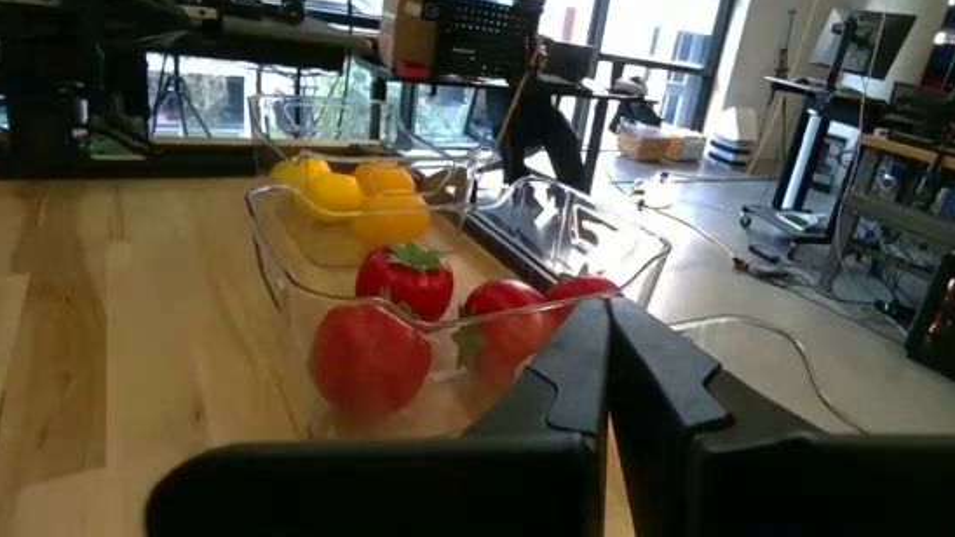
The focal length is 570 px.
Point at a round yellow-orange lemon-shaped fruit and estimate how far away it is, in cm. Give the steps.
Pixel: (394, 222)
Opposite edges: (350, 224), (428, 214)
Span in pixels = √((428 − 350)² + (224 − 214)²) = 79 px
True span ≈ 7.2 cm
Distance from the camera = focal length × true span / span in pixels = 570 × 7.2 / 79 = 51.9 cm
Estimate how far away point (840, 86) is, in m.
4.058
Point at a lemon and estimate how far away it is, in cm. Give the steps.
Pixel: (382, 178)
Opposite edges: (358, 178), (412, 178)
Span in pixels = 412 − 358 = 54 px
True span ≈ 5.6 cm
Distance from the camera = focal length × true span / span in pixels = 570 × 5.6 / 54 = 59.1 cm
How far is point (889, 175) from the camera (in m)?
3.267
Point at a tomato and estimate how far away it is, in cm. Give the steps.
Pixel: (405, 274)
Opposite edges: (363, 261), (452, 294)
Span in pixels = √((452 − 363)² + (294 − 261)²) = 95 px
True span ≈ 6.5 cm
Distance from the camera = focal length × true span / span in pixels = 570 × 6.5 / 95 = 39.0 cm
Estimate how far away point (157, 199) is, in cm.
57.8
